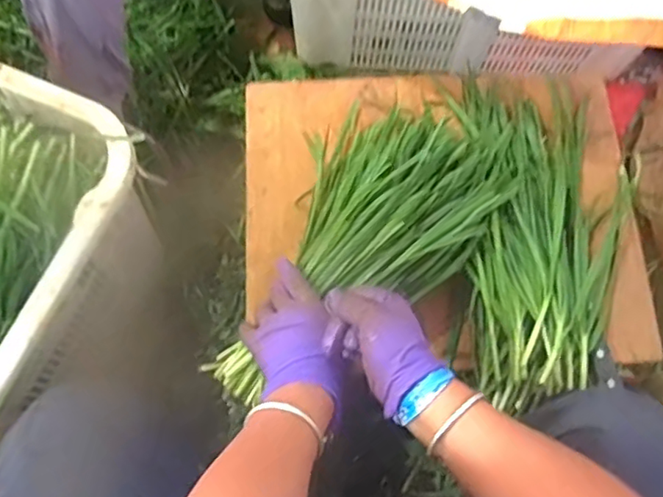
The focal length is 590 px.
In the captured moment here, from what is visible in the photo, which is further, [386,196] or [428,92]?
[428,92]

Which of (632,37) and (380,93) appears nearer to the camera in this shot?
(632,37)

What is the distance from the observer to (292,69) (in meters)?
1.055

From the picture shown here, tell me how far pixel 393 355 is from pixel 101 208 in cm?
33.2

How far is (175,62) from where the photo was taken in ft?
3.414

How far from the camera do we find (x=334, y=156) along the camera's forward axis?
0.689 metres

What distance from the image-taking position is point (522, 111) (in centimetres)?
72.2

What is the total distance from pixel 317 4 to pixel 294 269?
52.2 cm

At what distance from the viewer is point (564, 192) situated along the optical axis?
67.2 centimetres

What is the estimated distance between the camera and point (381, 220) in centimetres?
61.7

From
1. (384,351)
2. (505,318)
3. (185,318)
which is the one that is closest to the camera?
(384,351)

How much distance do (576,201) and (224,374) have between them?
44.1 centimetres

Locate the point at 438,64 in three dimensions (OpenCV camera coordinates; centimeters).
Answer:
(19.0, -32.8, 105.2)

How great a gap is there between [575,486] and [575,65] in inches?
32.27

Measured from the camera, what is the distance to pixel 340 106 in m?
0.738

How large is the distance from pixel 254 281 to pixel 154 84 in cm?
55.2

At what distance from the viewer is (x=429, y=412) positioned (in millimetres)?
447

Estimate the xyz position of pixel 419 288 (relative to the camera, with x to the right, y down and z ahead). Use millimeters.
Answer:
(93, 43, 628)

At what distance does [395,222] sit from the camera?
2.023ft

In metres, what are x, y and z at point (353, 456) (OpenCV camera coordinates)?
(0.027, 0.253, 0.717)

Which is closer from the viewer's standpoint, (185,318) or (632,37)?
(632,37)

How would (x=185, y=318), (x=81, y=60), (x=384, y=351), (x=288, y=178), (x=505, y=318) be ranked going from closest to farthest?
(x=384, y=351)
(x=505, y=318)
(x=288, y=178)
(x=81, y=60)
(x=185, y=318)

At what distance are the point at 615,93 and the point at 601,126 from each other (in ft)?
1.410
